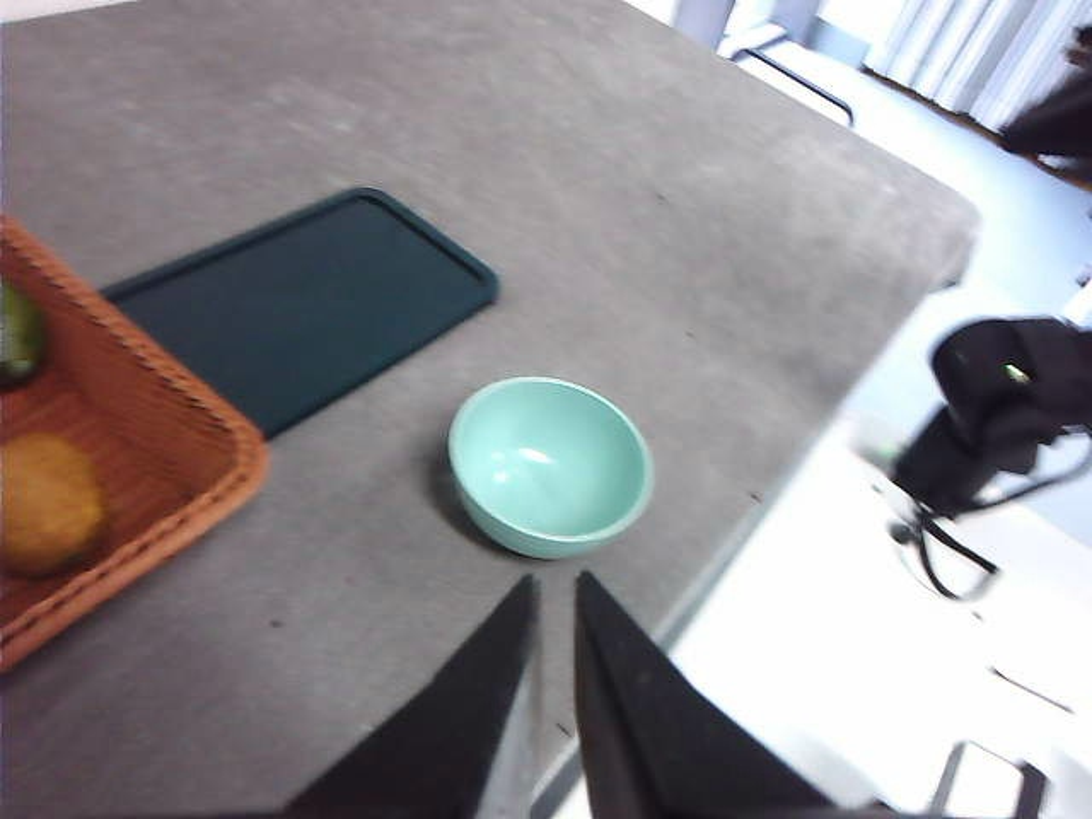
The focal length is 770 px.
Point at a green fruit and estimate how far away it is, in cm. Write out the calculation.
Location: (24, 325)
Edge pixels: (23, 294), (23, 381)
Apparent span = 381 - 294 = 87 px
Physical span ≈ 4.9 cm
Distance = focal length * physical span / apparent span = 770 * 4.9 / 87 = 43.4 cm
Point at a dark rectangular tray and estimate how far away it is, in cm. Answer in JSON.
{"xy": [285, 314], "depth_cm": 54.7}
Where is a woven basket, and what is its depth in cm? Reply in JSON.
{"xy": [176, 453], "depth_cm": 42.4}
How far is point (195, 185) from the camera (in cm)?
61.9
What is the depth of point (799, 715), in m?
0.440
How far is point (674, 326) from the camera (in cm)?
64.5
